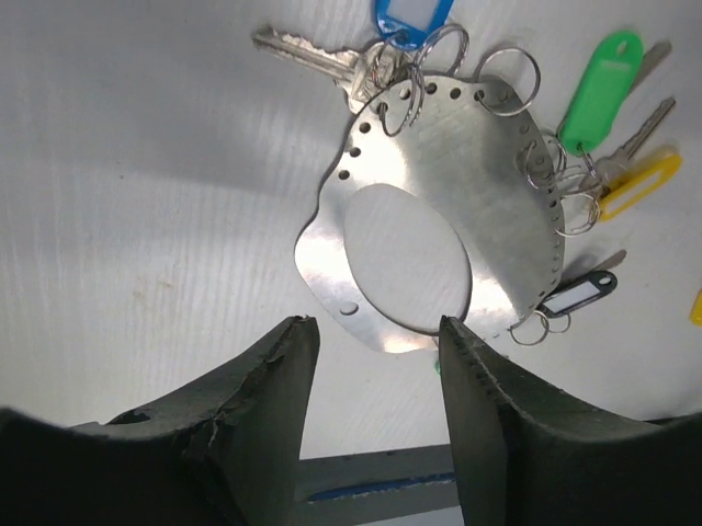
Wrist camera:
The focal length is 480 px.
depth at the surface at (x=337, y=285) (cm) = 20
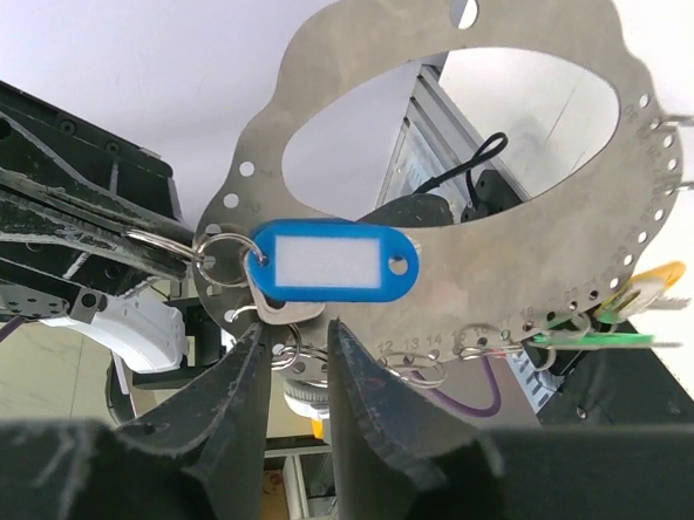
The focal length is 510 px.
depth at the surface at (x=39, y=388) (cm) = 243
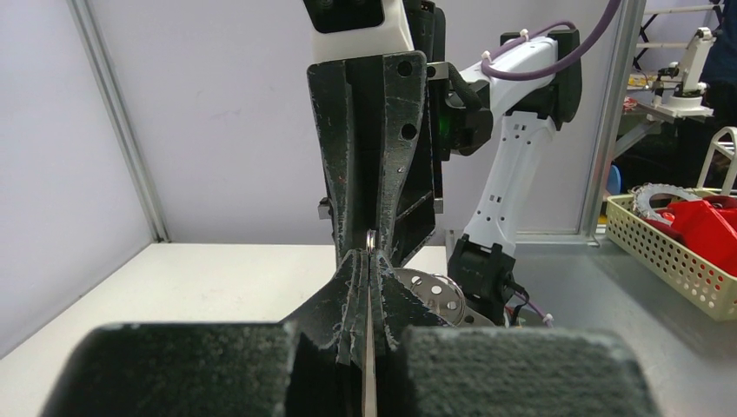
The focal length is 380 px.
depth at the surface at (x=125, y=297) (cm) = 69
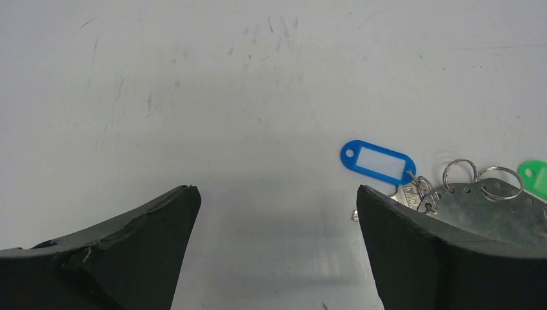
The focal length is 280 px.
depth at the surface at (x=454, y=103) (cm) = 18
